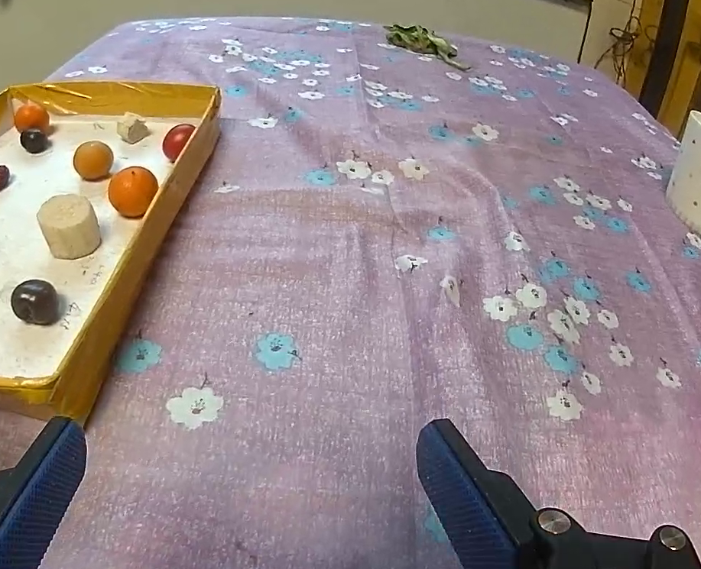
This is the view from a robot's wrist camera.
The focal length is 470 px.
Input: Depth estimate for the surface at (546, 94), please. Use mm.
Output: 591 millimeters
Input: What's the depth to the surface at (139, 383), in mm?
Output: 206 millimeters
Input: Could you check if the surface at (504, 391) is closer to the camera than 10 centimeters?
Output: no
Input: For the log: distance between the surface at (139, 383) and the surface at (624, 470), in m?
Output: 0.256 meters
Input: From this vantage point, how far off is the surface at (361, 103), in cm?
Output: 46.3 centimeters
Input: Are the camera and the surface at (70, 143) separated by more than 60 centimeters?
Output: no
